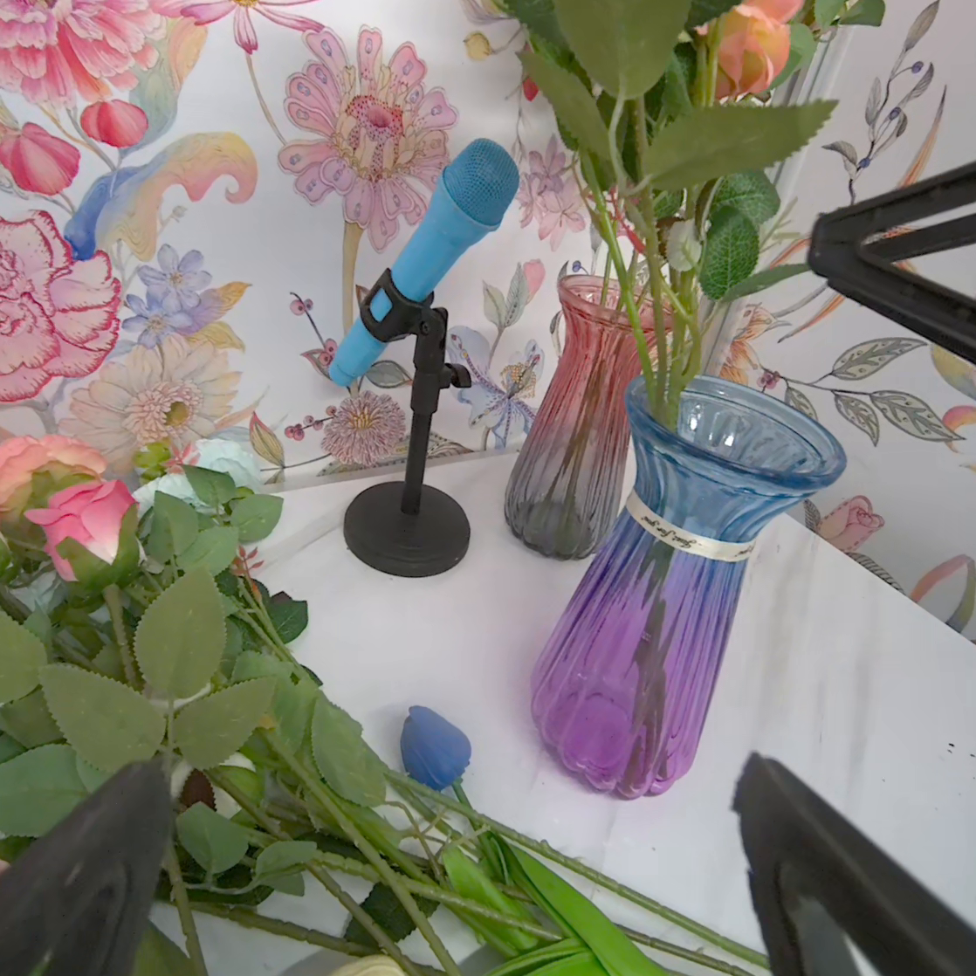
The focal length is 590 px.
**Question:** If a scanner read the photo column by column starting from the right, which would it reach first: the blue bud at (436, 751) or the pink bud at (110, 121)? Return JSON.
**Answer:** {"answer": "the blue bud"}

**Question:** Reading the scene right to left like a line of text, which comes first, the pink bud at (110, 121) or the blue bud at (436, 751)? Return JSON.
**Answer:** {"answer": "the blue bud"}

